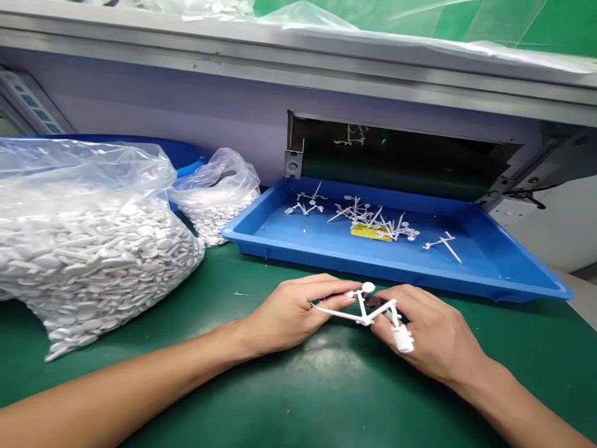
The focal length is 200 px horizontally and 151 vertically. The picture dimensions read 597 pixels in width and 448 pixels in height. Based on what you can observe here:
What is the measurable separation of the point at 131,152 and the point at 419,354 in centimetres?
40.4

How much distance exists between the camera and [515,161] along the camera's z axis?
42.4cm

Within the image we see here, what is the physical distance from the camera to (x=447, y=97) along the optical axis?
0.220 meters

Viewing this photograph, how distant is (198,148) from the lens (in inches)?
22.28

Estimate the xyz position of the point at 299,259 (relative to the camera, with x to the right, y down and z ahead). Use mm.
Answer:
(2, 84, 363)

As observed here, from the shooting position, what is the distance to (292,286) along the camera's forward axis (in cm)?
21.9

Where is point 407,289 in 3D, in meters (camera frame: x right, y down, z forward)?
(0.135, 0.106, 0.230)

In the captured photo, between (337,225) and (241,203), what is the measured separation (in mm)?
232

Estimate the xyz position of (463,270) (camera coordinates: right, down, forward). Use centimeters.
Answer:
(33.5, 12.5, 36.7)

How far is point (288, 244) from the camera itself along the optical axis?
0.323 metres

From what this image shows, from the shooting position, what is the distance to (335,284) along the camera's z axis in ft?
0.731

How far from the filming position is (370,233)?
46.0 centimetres

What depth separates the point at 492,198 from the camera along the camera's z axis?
16.47 inches

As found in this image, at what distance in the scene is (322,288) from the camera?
21.5 centimetres

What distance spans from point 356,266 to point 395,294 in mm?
101
